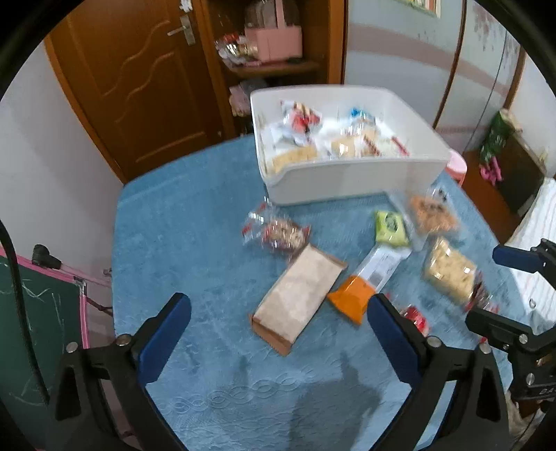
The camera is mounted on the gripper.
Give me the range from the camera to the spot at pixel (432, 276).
220 mm
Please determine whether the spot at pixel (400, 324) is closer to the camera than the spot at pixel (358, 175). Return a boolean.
true
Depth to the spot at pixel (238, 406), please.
183 mm
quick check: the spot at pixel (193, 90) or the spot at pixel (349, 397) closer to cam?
the spot at pixel (349, 397)
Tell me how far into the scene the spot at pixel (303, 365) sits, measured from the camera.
205 mm
